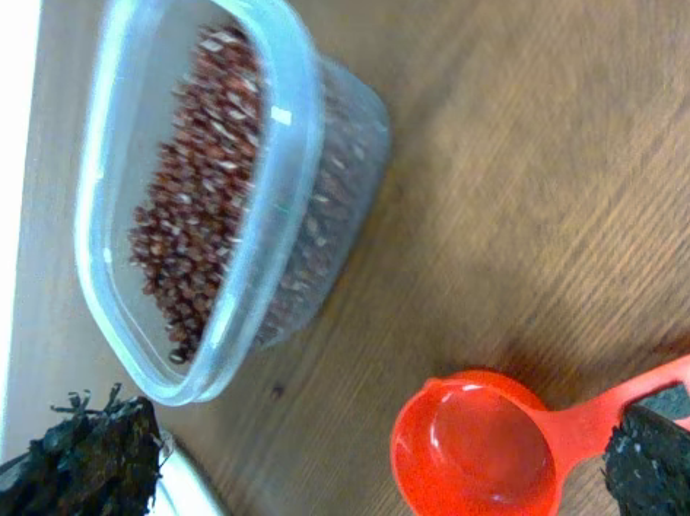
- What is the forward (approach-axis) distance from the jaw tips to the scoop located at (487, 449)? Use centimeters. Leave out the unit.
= 5.8
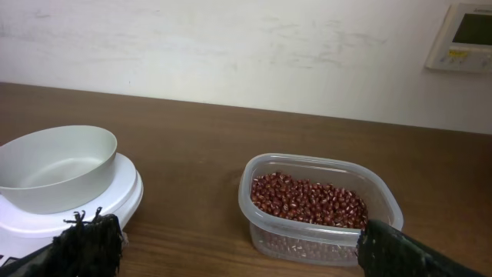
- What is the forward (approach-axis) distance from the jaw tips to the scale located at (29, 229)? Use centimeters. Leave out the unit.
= 10.7
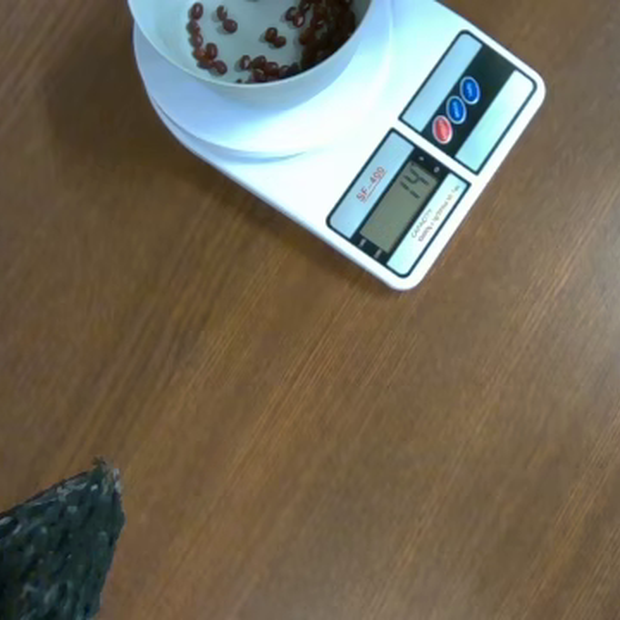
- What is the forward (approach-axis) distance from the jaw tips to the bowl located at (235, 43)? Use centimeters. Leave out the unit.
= 26.2
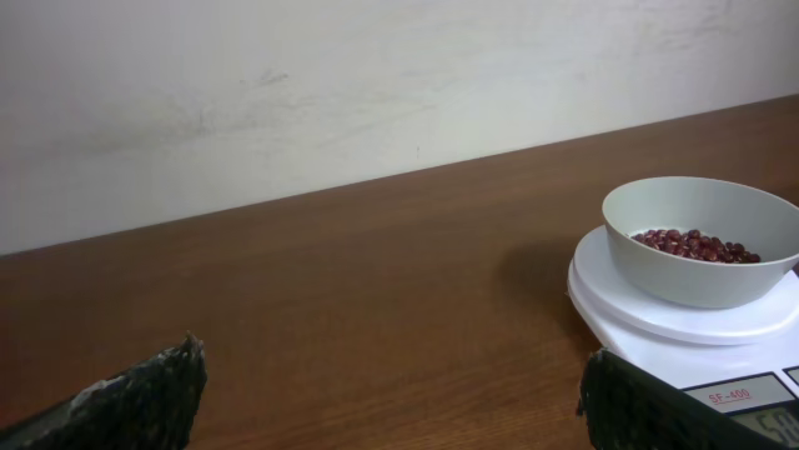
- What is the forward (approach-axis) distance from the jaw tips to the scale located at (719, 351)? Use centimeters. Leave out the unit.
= 12.3
